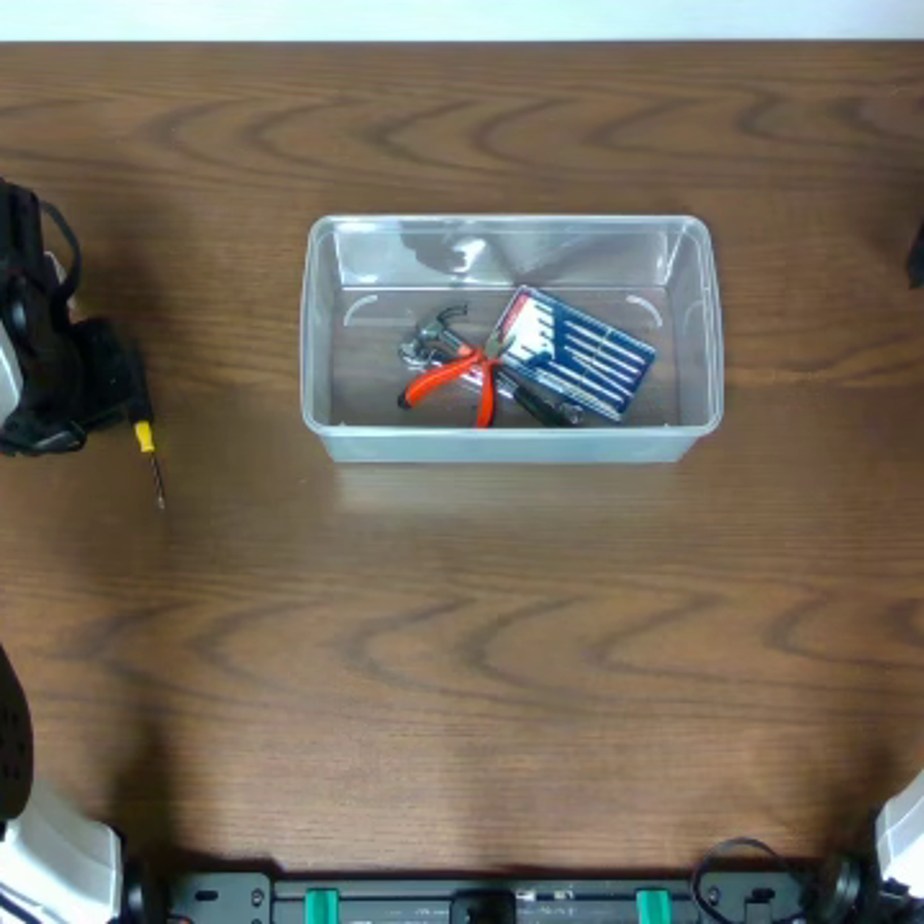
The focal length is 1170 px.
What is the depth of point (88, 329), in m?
0.80
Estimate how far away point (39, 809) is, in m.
0.60
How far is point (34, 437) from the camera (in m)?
0.79
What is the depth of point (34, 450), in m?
0.80
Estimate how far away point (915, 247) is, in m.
0.79
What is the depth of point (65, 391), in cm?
74.7
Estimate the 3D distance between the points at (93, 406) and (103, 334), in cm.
5.0
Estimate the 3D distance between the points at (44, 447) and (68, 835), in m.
0.28
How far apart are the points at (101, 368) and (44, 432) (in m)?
0.06
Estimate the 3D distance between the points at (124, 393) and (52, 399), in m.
0.06
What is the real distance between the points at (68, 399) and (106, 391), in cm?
3.8
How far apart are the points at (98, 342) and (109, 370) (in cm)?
2.1
